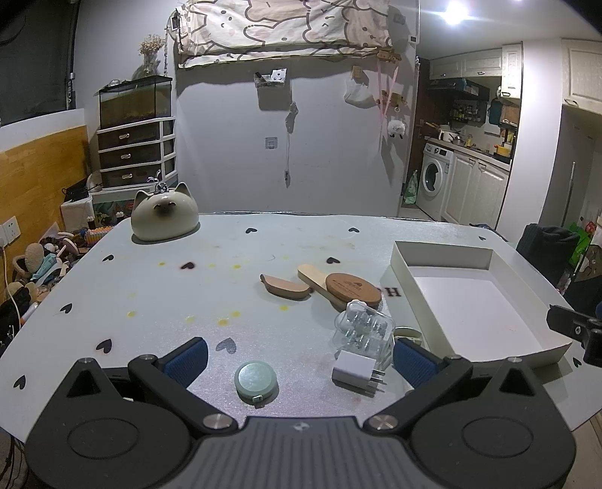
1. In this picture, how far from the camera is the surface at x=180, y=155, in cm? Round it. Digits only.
120
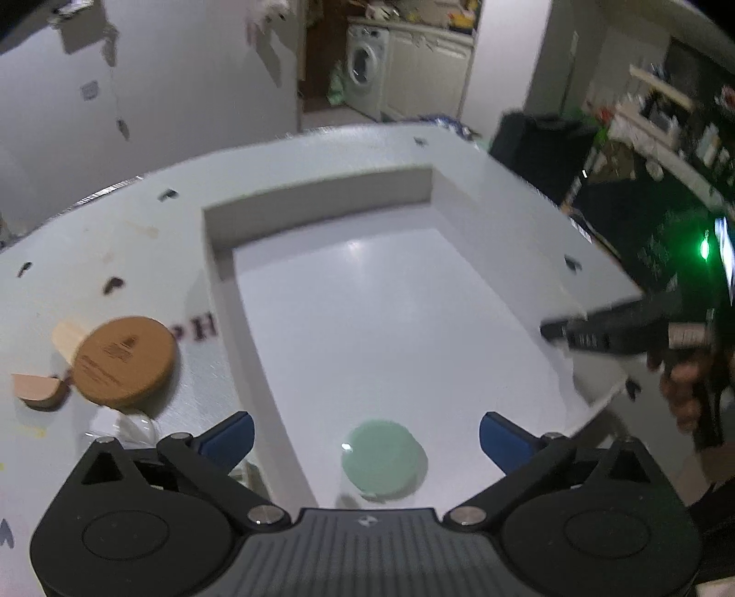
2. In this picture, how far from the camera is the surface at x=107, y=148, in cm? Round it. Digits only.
72
